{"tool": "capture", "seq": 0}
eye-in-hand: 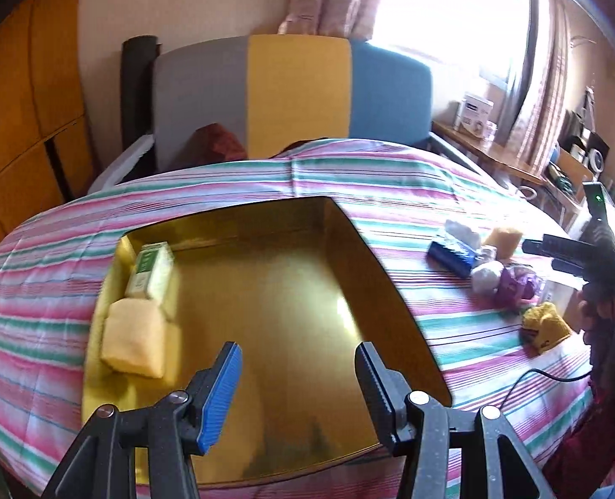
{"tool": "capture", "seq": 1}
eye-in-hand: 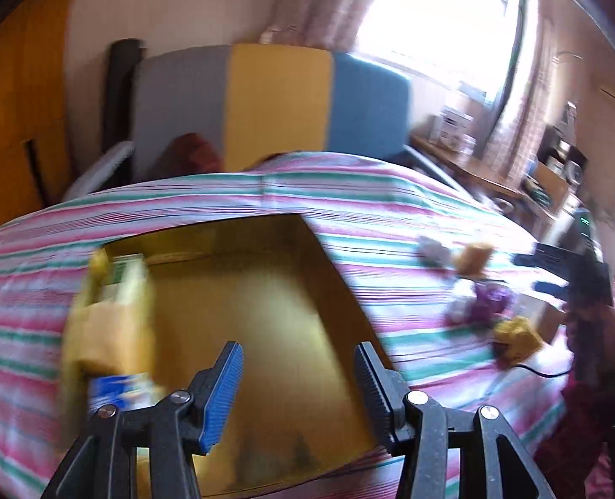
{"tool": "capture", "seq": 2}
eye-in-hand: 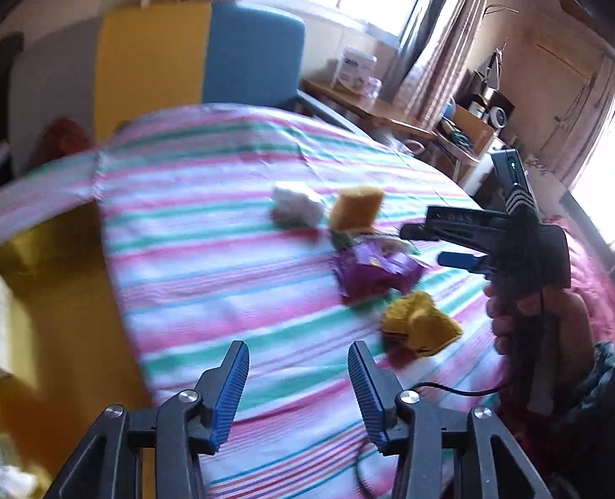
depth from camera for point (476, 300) Somewhere near 13.1 inches.
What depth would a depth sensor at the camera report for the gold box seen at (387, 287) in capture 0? Roughly 8.9 inches from the viewpoint.
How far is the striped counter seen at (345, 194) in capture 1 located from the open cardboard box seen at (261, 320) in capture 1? About 13.0 inches apart.
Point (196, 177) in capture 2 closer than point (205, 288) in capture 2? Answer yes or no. no
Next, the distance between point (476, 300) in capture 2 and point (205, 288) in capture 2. Straight line: 14.7 inches.
